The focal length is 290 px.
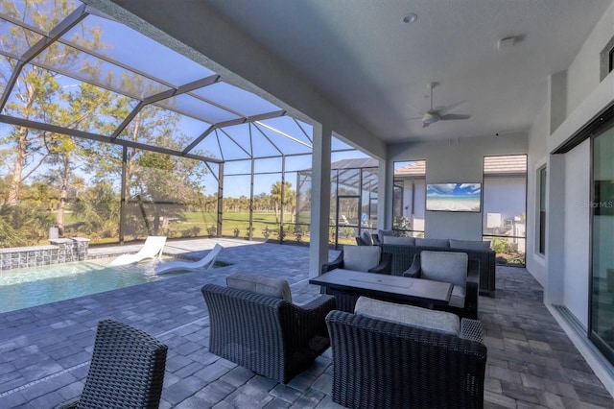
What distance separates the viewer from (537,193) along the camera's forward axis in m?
6.50

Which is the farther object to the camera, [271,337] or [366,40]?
[366,40]

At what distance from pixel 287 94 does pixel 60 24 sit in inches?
152

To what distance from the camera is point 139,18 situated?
8.45ft

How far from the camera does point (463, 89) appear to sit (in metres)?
5.22

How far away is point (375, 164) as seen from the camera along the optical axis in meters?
10.1

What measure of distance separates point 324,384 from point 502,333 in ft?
7.96

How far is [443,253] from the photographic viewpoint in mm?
3986

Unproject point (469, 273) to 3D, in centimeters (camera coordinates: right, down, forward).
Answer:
(229, 96, 405)

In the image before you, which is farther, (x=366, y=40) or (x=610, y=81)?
(x=366, y=40)

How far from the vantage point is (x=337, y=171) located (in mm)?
10648

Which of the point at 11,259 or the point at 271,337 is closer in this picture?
the point at 271,337

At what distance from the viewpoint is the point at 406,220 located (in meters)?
9.61

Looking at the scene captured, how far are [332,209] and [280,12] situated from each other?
7.98 meters

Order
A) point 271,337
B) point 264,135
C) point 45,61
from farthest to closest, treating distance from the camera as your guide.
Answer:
point 264,135 > point 45,61 > point 271,337

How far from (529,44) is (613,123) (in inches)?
65.8

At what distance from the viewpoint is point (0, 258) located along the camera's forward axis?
6.73m

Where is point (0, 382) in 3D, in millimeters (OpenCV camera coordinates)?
(-2403, 1395, 2258)

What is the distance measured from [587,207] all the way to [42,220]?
11695mm

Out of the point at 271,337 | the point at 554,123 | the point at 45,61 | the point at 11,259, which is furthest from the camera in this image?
the point at 11,259

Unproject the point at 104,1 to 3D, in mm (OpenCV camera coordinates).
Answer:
(-1653, -1653, 2346)

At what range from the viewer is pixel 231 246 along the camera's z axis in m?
10.7

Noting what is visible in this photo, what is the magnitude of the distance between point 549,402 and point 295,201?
31.8 ft
